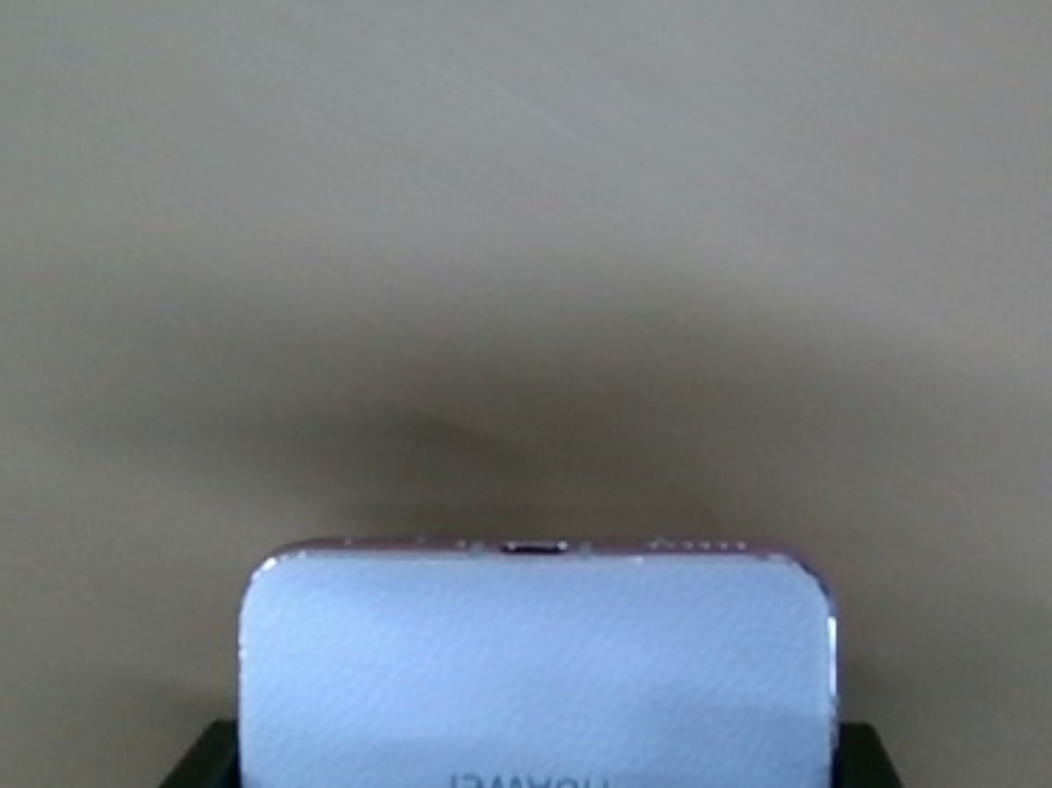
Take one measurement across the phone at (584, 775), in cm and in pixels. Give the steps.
Actual size ≈ 7.1 cm
Edge pixels: (242, 775), (828, 775)
Size in pixels = 828 − 242 = 586 px
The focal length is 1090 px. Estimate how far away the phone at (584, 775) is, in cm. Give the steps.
Distance = focal length × actual size / size in pixels = 1090 × 7.1 / 586 = 13.2 cm
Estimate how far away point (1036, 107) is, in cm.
18.0
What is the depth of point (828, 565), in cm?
18.9
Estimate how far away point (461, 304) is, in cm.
18.3
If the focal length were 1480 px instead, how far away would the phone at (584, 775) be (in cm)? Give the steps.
Distance = focal length × actual size / size in pixels = 1480 × 7.1 / 586 = 17.9 cm
